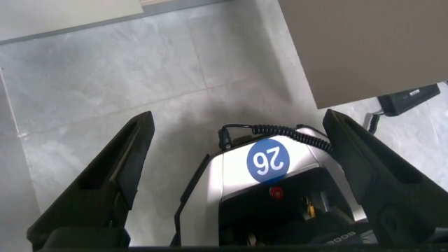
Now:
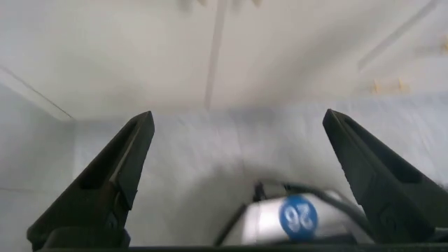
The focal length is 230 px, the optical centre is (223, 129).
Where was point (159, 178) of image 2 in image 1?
[112, 104]
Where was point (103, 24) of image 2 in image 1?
out of view
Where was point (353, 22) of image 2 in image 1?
out of view
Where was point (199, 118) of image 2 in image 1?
[145, 30]
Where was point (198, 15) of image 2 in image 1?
out of view
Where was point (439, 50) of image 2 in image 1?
out of view
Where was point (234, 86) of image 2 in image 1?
out of view
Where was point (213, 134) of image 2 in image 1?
[164, 46]
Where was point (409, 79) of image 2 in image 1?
out of view
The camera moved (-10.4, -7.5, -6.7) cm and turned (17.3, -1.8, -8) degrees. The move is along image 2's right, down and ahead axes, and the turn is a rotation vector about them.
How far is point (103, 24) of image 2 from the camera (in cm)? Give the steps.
Same point in image 1: out of view, so can't triangulate
Depth ≈ 33.1 cm
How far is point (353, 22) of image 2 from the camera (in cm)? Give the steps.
Same point in image 1: out of view, so can't triangulate
Depth ≈ 41.3 cm
